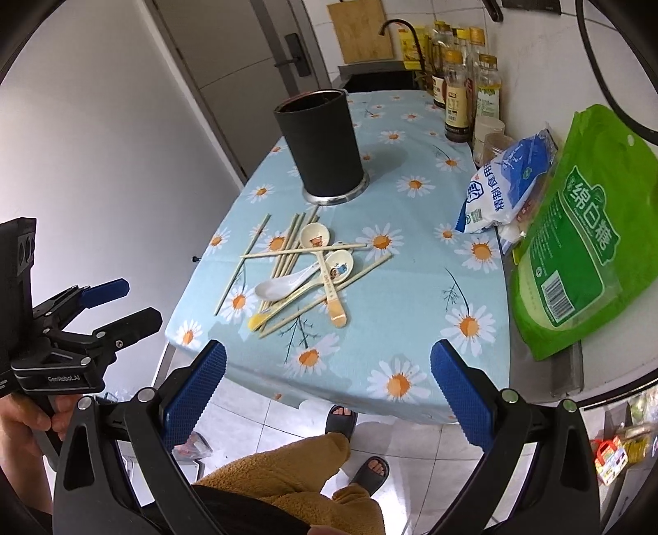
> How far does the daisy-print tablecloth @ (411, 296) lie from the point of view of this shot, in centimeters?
27.4 centimeters
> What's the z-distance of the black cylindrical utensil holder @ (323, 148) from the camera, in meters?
0.321 meters
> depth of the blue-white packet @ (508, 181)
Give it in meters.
0.243 meters
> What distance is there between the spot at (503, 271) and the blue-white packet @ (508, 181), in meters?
0.115 meters
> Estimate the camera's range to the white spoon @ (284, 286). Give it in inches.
12.5 inches
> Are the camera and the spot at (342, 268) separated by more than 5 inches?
yes
